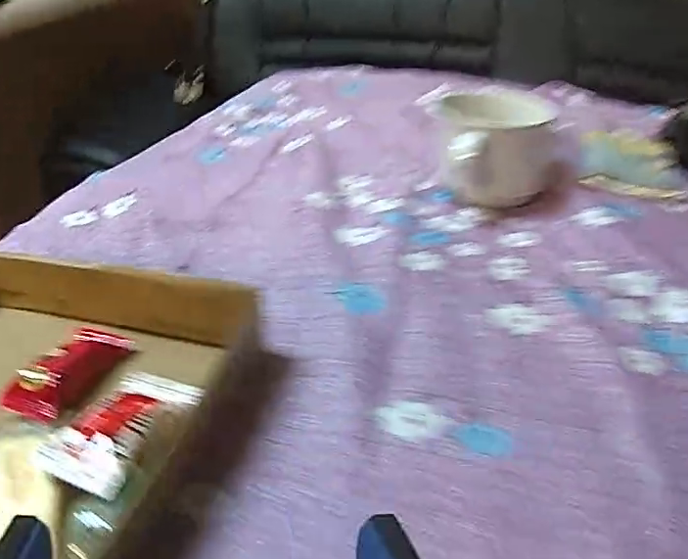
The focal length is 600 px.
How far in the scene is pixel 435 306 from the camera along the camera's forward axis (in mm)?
310

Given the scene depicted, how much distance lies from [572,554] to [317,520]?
0.096 meters

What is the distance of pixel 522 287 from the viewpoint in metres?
0.321

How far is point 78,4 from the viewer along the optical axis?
51.31 inches

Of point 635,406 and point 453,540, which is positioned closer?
point 453,540

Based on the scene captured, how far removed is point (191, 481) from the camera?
0.221 meters

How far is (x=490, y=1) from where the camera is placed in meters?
1.302

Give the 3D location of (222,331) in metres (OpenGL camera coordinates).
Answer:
(-0.057, -0.024, -0.281)

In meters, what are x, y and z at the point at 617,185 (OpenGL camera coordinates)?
(0.213, 0.078, -0.429)

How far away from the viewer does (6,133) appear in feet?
3.900

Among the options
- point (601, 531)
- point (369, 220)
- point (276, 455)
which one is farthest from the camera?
point (369, 220)

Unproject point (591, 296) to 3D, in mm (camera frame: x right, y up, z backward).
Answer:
(137, -4, -311)

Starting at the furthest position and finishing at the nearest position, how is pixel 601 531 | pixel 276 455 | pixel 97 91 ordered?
pixel 97 91 → pixel 276 455 → pixel 601 531

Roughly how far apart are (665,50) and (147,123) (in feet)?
4.080

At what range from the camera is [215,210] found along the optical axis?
409 mm

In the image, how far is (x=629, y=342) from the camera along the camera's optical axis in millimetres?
281

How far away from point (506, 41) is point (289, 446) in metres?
1.314

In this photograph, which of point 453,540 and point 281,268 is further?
point 281,268

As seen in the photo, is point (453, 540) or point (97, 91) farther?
point (97, 91)

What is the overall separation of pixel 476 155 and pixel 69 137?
48.27 inches

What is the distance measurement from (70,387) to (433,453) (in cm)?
16.2

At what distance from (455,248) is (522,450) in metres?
0.151

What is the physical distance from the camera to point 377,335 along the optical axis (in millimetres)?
293
